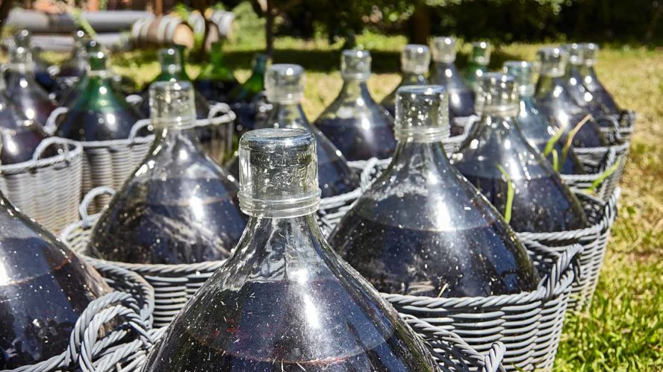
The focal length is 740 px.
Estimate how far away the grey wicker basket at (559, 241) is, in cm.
195.3
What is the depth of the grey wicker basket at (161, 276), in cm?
149.4
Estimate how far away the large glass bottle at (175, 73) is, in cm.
306.3
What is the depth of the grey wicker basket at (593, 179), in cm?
249.8
